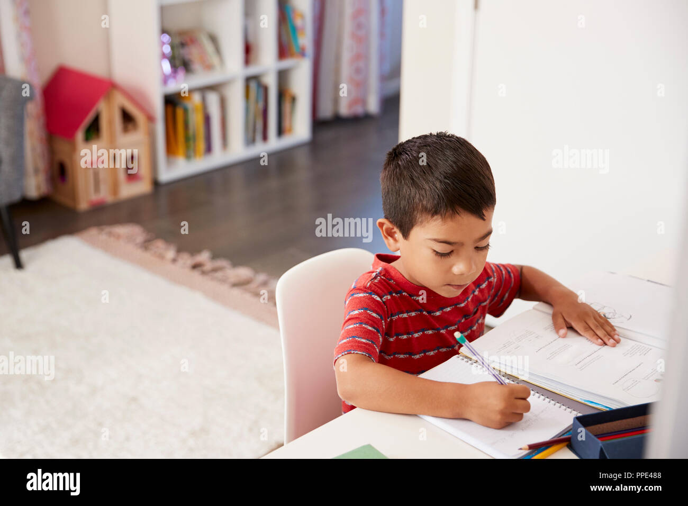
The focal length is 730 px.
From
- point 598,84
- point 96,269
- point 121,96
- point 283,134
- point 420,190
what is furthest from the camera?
point 283,134

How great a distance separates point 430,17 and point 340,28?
106 inches

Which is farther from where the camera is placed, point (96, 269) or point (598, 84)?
point (96, 269)

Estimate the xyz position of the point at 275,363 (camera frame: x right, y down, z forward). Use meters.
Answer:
(-0.22, 0.35, 2.36)

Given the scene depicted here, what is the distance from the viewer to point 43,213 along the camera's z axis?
3422 millimetres

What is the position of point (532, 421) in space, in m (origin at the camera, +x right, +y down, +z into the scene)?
(0.25, 0.22, 0.97)

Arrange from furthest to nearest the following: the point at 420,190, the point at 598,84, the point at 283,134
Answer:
1. the point at 283,134
2. the point at 598,84
3. the point at 420,190

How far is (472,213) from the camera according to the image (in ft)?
3.64

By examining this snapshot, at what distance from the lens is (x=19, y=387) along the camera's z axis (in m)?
2.18

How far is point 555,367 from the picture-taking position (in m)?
1.10

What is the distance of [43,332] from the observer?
248 cm

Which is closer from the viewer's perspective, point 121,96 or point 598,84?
point 598,84

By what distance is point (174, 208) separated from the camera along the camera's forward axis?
3.54 metres

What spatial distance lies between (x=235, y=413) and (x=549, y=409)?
1277mm

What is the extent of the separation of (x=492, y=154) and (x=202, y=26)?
2.35 metres

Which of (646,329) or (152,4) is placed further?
(152,4)

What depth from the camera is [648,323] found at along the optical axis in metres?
1.23

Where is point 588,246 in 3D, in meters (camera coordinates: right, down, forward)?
(0.76, -0.02, 2.30)

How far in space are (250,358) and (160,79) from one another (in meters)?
1.85

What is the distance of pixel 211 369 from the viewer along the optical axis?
7.59 feet

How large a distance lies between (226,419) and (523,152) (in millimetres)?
1240

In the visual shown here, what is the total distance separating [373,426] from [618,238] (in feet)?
4.96

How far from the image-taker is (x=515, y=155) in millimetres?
2381
